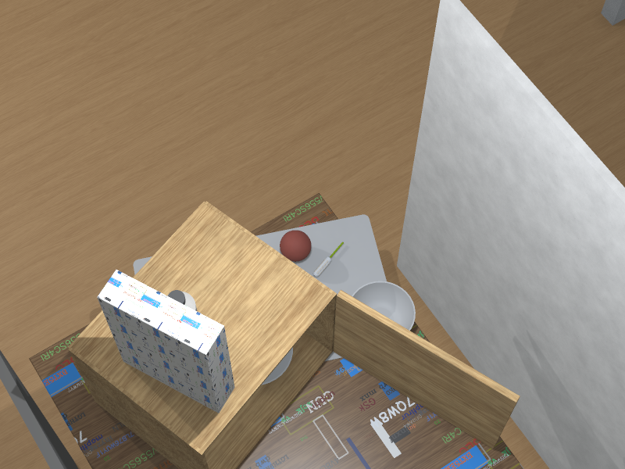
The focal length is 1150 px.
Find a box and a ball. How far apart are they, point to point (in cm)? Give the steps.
Box: pixel (168, 340), depth ≈ 177.0 cm
Ball: pixel (295, 245), depth ≈ 238.3 cm
Offset across the image ≈ 23.4 cm
Depth offset = 238.3 − 177.0 = 61.3 cm
Total distance = √(offset across the image² + depth offset²) = √(23.4² + 61.3²) = 65.6 cm
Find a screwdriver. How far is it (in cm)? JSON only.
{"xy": [325, 263], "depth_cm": 242.0}
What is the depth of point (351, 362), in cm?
233.1
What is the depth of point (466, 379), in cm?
204.8
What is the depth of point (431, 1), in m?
3.642
